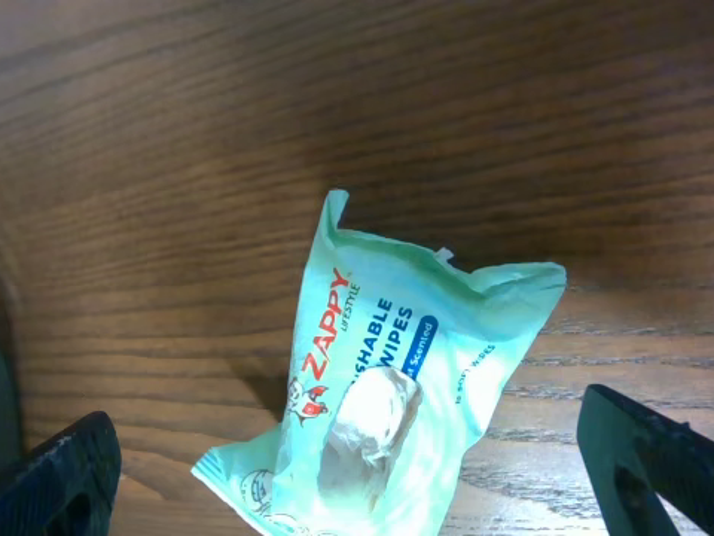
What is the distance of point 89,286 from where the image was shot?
0.719 feet

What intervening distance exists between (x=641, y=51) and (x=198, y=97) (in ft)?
0.509

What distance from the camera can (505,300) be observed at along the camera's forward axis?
0.139 meters

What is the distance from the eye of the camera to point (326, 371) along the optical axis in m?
0.137

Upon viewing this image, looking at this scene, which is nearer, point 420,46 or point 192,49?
point 420,46

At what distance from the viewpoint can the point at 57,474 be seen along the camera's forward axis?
7.0 cm

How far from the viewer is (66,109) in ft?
0.723

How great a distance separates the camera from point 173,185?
7.83 inches

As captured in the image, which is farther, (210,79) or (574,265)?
(210,79)

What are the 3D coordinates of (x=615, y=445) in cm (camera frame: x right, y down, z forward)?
(4.1, 2.8, 7.9)

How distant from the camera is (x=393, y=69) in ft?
0.538

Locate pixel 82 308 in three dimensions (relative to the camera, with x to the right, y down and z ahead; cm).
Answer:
(-13.0, 1.9, 22.2)

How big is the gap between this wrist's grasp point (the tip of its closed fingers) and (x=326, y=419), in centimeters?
4.1

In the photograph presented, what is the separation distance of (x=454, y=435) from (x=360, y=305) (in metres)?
0.046

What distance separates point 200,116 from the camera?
193mm

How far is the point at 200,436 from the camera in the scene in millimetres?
200

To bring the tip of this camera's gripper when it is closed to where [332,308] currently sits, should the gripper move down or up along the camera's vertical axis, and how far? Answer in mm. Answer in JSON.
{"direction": "up", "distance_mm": 23}

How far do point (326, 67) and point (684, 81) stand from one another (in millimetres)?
110

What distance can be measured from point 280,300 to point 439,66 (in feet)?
0.326

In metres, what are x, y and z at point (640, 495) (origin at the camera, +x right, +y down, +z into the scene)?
(0.042, 0.034, 0.073)

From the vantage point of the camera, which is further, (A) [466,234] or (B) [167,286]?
(B) [167,286]

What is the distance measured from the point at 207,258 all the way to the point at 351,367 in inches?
3.60

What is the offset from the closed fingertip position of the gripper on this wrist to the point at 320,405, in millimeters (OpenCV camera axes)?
(-6, 4, 41)

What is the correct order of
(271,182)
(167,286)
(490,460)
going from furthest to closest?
(167,286) > (271,182) > (490,460)

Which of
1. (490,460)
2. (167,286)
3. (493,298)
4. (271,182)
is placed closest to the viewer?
(493,298)

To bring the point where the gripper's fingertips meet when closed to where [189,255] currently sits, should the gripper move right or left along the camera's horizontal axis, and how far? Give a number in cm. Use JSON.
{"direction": "left", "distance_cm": 6.5}
